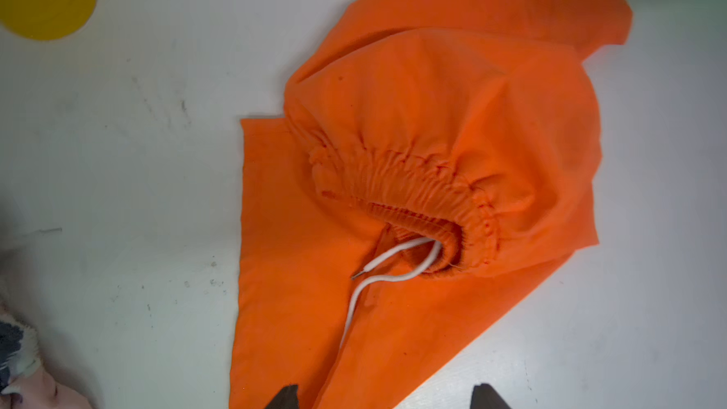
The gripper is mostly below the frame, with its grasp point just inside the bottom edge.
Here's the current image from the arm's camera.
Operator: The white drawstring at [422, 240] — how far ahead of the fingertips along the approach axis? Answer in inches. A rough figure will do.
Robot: Estimated 6 in.
